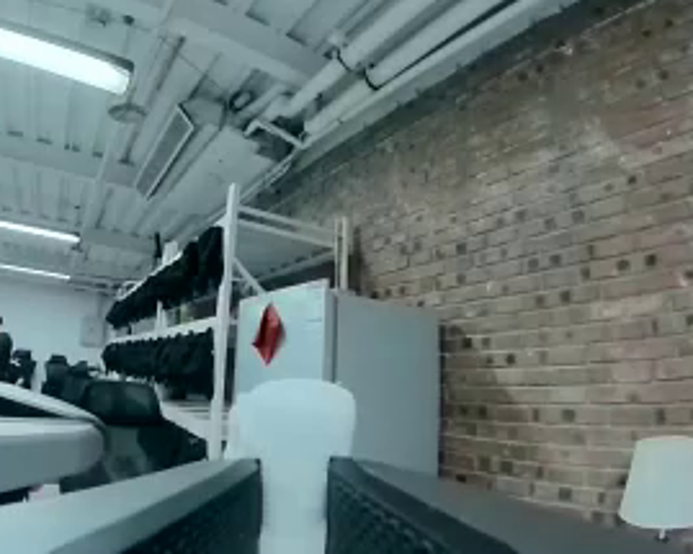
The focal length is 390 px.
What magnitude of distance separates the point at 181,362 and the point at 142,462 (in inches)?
20.61

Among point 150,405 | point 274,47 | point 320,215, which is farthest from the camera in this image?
point 320,215

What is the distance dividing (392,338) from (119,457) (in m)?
1.215

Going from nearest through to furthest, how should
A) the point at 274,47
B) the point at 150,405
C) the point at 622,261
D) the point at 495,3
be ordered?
the point at 622,261 < the point at 495,3 < the point at 150,405 < the point at 274,47

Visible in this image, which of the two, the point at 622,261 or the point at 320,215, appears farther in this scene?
the point at 320,215

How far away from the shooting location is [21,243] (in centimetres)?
367.0

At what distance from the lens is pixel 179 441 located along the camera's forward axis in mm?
1459

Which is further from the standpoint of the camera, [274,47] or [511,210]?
[274,47]

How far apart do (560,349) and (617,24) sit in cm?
105.7

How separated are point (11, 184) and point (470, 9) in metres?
4.380

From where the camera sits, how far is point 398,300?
1.638 metres

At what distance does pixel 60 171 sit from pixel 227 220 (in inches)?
89.82

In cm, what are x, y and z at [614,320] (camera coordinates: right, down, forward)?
(74.7, 12.2, 98.8)

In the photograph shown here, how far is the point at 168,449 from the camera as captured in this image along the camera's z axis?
4.860ft

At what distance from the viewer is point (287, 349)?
111.1 centimetres

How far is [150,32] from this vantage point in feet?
5.394

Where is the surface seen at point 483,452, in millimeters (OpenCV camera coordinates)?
(464, 581, 1222)

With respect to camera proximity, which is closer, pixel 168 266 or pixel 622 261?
pixel 622 261

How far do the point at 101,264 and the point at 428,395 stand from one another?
4.356 meters

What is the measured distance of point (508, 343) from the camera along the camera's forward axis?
1.230 metres

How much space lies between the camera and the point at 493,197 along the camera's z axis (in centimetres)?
135.4

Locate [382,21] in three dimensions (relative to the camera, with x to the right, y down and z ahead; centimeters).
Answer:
(15.2, -93.9, 128.7)

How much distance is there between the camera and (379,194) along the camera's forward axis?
1820mm
